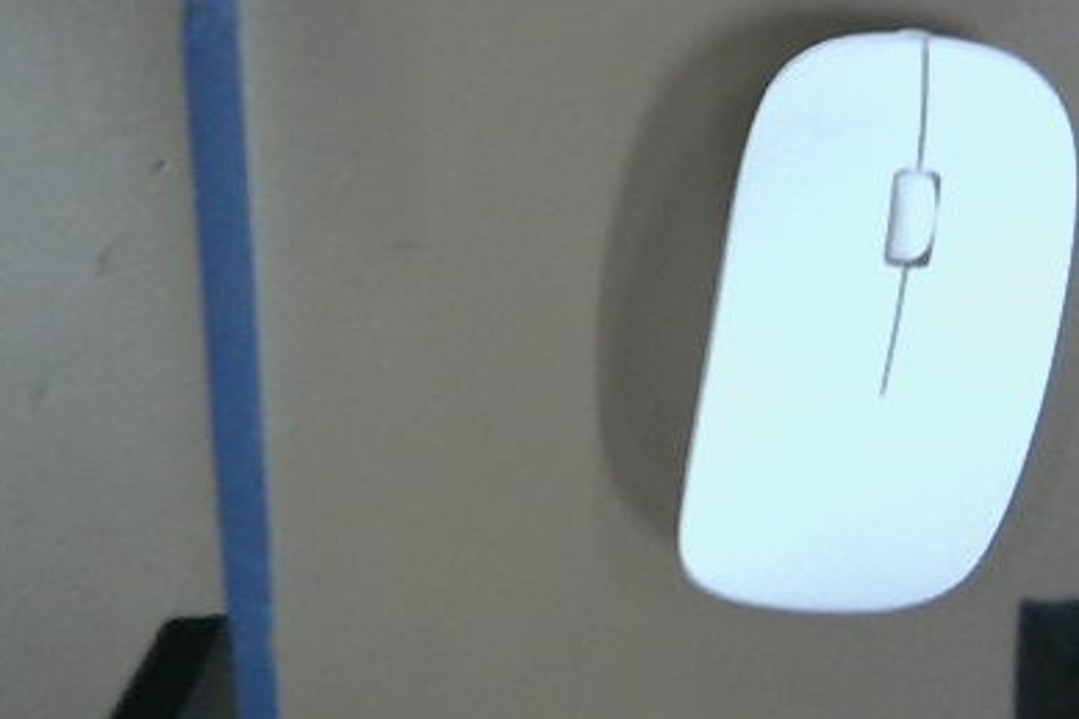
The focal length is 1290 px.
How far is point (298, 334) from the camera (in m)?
0.236
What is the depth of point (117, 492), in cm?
24.8
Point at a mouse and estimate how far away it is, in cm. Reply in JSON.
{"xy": [900, 234], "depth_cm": 20.2}
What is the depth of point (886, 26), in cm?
21.4
